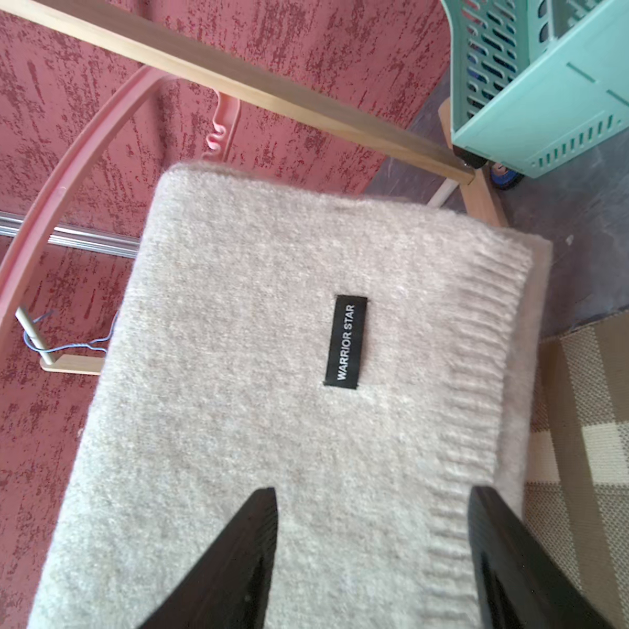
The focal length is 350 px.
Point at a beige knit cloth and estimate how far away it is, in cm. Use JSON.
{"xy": [214, 418], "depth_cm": 19.2}
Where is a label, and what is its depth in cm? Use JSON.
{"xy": [350, 306], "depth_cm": 20.4}
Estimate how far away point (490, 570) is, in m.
0.082
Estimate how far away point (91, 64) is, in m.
0.446
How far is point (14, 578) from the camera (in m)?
0.561
